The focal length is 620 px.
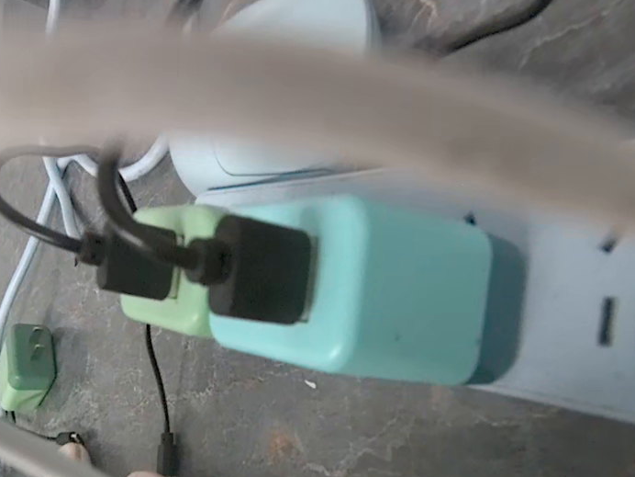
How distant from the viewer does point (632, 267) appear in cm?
10.5

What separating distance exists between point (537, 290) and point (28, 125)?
3.98 inches

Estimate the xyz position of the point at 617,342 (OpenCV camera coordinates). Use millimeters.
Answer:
(49, 17, 104)

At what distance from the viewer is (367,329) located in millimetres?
91

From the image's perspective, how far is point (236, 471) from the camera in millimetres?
226

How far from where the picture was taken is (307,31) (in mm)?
191

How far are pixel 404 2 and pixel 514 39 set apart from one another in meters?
0.045

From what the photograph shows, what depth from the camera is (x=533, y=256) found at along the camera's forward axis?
119mm

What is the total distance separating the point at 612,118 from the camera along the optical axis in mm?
143

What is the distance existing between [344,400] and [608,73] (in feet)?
0.346

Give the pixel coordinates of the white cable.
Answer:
(81, 89)

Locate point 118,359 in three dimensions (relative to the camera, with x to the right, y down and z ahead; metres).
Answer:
(-0.108, 0.061, 0.319)

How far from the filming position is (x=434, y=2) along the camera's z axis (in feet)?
0.620

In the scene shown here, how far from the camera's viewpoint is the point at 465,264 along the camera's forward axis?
0.106 metres
